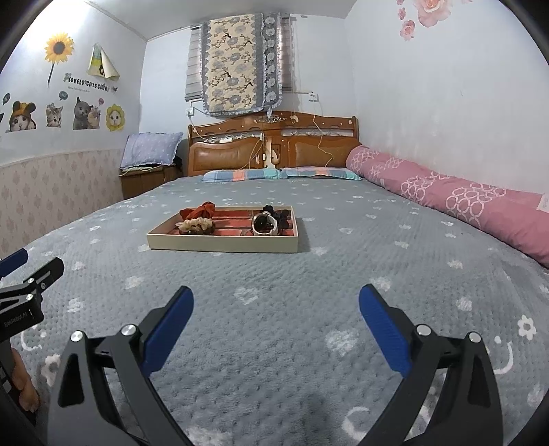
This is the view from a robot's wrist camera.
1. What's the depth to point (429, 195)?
743 mm
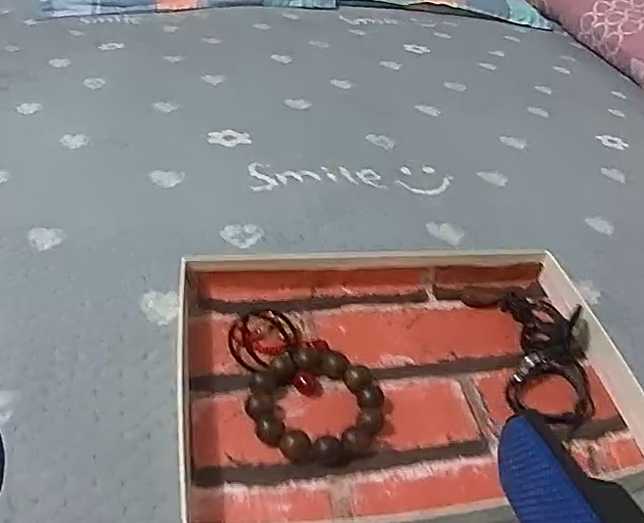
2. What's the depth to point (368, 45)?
1146 mm
